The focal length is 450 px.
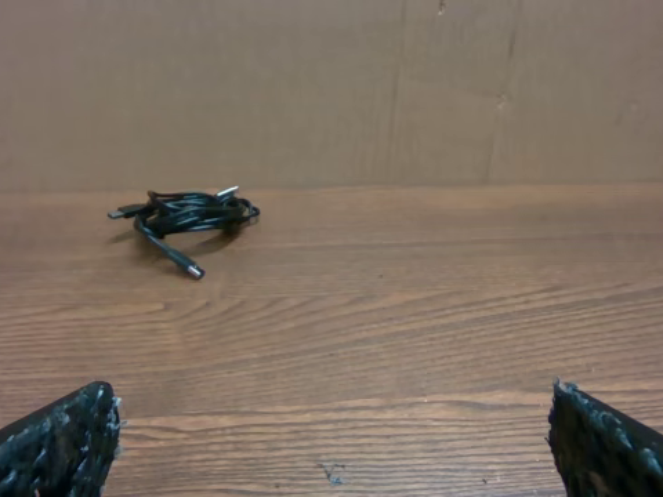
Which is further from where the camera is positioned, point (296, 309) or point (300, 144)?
point (300, 144)

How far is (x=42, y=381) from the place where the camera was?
31.2cm

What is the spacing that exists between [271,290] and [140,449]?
0.569 ft

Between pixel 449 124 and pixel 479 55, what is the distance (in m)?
0.090

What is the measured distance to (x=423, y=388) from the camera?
12.36 inches

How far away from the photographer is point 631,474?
0.069 meters

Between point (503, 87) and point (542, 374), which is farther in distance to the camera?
point (503, 87)

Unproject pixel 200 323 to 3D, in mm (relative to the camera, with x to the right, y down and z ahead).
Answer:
(-106, 61, 368)

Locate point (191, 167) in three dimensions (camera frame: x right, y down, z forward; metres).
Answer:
(-0.183, -0.106, 0.589)

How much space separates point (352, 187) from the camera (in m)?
0.621

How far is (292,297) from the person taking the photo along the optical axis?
15.81 inches

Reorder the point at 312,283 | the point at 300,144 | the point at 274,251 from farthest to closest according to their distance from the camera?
1. the point at 300,144
2. the point at 274,251
3. the point at 312,283

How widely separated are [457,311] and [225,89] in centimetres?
38.1

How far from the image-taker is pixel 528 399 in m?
0.307

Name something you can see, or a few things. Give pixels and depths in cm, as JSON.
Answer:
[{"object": "brown cardboard wall", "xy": [339, 83], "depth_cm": 55.8}]

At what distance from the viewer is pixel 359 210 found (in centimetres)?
55.6

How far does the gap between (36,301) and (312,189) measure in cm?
34.1

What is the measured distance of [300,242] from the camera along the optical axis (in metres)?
0.485
